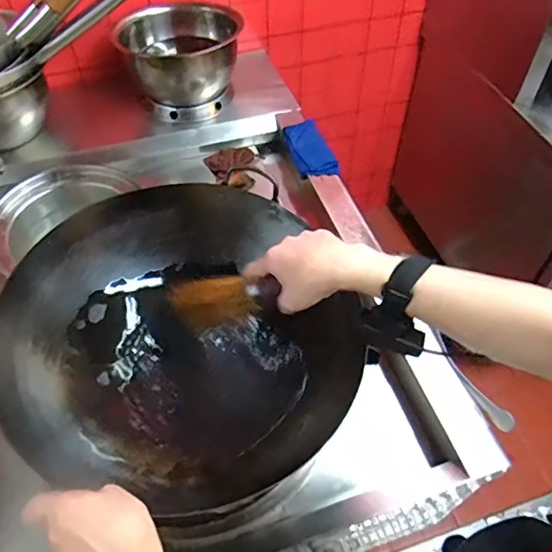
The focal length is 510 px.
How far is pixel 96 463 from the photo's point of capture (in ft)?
2.06

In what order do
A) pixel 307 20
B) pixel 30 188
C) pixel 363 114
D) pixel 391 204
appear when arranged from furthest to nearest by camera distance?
pixel 391 204 > pixel 363 114 > pixel 307 20 > pixel 30 188

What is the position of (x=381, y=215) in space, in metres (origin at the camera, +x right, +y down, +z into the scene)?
(0.436, -0.252, 2.100)

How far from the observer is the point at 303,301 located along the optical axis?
0.56 m

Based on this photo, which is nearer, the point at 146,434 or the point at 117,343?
the point at 146,434

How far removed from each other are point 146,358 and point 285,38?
3.667ft

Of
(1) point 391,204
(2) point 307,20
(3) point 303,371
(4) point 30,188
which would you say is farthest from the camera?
(1) point 391,204

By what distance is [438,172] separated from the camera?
1.55 m

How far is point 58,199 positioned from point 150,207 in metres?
0.35

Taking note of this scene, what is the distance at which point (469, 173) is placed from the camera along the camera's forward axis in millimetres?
1436

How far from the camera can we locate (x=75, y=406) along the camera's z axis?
687 millimetres

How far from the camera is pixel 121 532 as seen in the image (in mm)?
457

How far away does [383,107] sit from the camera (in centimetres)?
181.1

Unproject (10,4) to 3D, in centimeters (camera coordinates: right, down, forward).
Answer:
(-61.3, -62.8, 116.6)

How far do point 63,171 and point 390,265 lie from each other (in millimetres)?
818

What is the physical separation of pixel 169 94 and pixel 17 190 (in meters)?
0.41

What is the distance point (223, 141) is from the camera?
1273 mm

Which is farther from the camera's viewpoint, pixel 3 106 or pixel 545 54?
pixel 545 54

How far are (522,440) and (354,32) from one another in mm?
1406

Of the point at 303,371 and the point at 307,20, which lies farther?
the point at 307,20

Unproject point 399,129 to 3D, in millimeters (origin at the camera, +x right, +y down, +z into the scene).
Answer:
(461, -547, 1894)

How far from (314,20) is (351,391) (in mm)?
1240

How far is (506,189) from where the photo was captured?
137.7 cm
